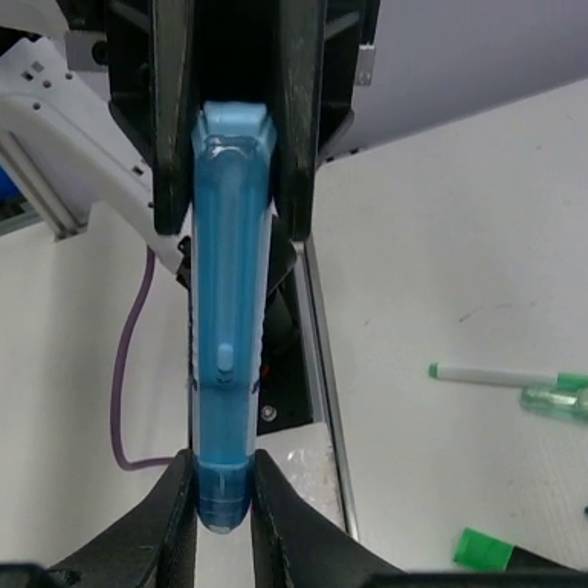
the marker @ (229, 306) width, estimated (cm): 1.2
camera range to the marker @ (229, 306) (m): 0.103
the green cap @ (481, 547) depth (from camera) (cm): 39.0
